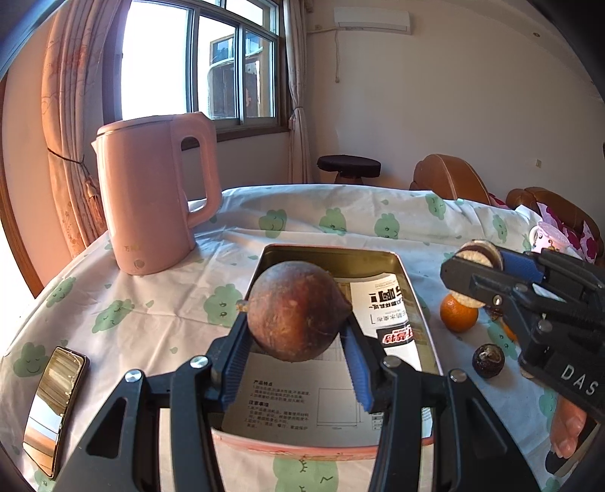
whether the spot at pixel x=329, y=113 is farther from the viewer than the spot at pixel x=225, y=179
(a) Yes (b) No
(a) Yes
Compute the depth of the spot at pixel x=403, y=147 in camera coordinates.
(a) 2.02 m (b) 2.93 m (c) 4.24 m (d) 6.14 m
(a) 2.02 m
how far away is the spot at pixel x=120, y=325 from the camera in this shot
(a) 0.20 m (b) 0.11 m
(a) 0.20 m
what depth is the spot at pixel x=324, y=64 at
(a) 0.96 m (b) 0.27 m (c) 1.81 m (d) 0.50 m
(c) 1.81 m
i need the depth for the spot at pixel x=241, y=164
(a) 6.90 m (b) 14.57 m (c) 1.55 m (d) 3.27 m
(c) 1.55 m
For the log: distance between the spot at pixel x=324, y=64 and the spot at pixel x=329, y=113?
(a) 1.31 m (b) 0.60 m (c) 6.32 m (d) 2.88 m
(b) 0.60 m
